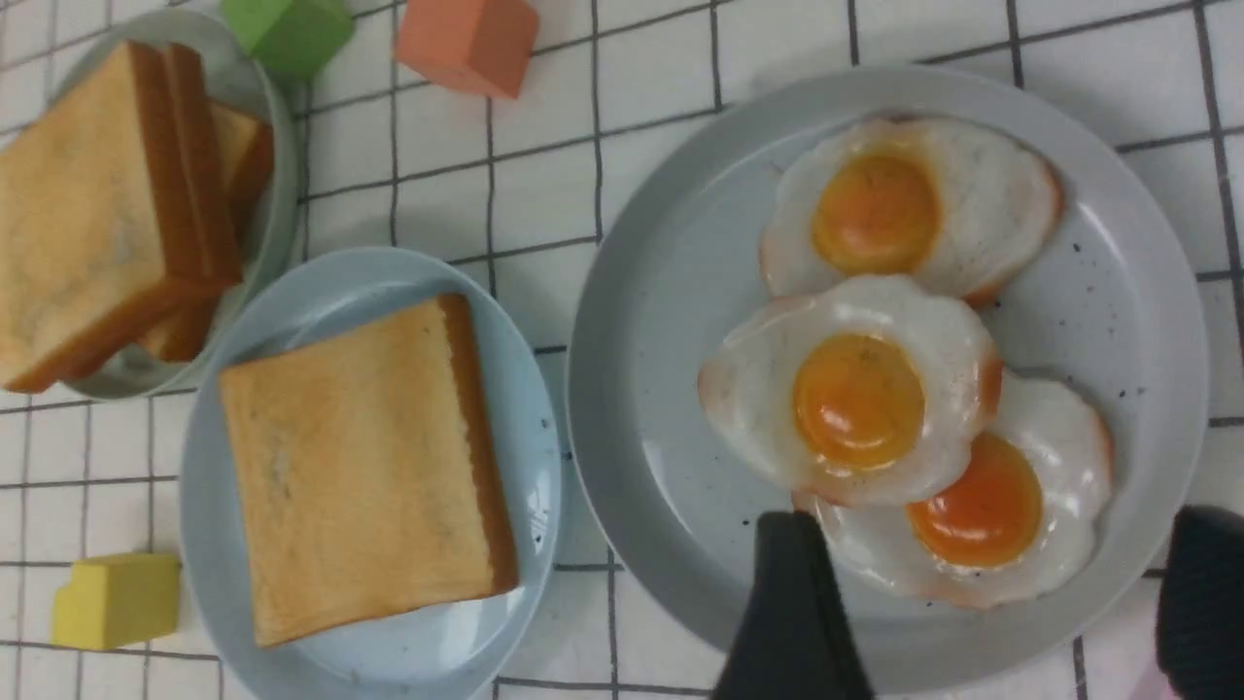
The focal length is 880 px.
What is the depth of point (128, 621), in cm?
38.0
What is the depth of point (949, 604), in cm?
25.6
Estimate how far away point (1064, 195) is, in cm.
25.2
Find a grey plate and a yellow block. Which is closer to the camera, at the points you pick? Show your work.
Grey plate: at (1094, 322), depth ≈ 24.8 cm
Yellow block: at (114, 611), depth ≈ 37.6 cm
Comparison: 24.8 < 37.6
Closer to the camera: grey plate
